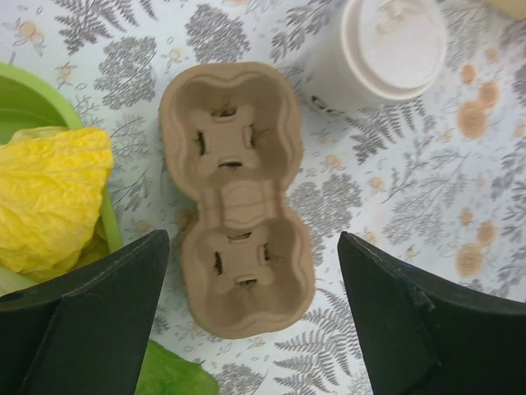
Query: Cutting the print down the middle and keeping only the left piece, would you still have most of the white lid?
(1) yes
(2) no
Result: 2
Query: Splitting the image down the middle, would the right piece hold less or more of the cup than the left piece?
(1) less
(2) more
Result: 2
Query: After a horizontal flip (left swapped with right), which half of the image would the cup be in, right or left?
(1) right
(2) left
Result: 2
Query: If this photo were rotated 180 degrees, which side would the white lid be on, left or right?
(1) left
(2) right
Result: 1
